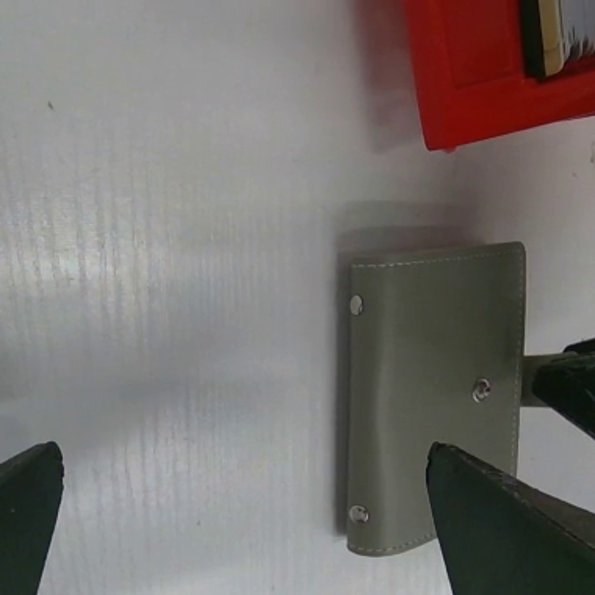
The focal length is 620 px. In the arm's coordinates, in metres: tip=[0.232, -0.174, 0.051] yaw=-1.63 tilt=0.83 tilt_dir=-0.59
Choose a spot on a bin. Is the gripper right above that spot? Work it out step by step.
Bin: at (481, 86)
Going straight down, the gripper lands at: (180, 419)
Gap right in the picture ~ 0.072 m
Gap up in the picture ~ 0.092 m
Picture right, in the arm's axes = (cos(yaw), sin(yaw)) = (cos(-1.63), sin(-1.63)) = (-0.059, -0.998)
Picture up, in the arm's axes = (-sin(yaw), cos(yaw)) = (0.998, -0.059)
Move = gap right * picture right + gap up * picture up = 0.072 * (-0.059, -0.998) + 0.092 * (0.998, -0.059) = (0.088, -0.077) m
New position = tip + move = (0.232, -0.174) + (0.088, -0.077) = (0.320, -0.251) m
Distance to move = sqrt(0.088**2 + (-0.077)**2) = 0.117 m
Lined up (within 0.02 m)? 0.117 >= 0.02, so no
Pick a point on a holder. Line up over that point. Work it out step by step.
Holder: at (434, 400)
Going straight down, the gripper lands at: (180, 419)
Gap right in the picture ~ 0.087 m
Gap up in the picture ~ 0.000 m
Picture right, in the arm's axes = (cos(yaw), sin(yaw)) = (cos(-1.63), sin(-1.63)) = (-0.059, -0.998)
Picture up, in the arm's axes = (-sin(yaw), cos(yaw)) = (0.998, -0.059)
Move = gap right * picture right + gap up * picture up = 0.087 * (-0.059, -0.998) + 0.000 * (0.998, -0.059) = (-0.005, -0.087) m
New position = tip + move = (0.232, -0.174) + (-0.005, -0.087) = (0.227, -0.261) m
Distance to move = sqrt((-0.005)**2 + (-0.087)**2) = 0.087 m
Already lined up (within 0.02 m)? 0.087 >= 0.02, so no
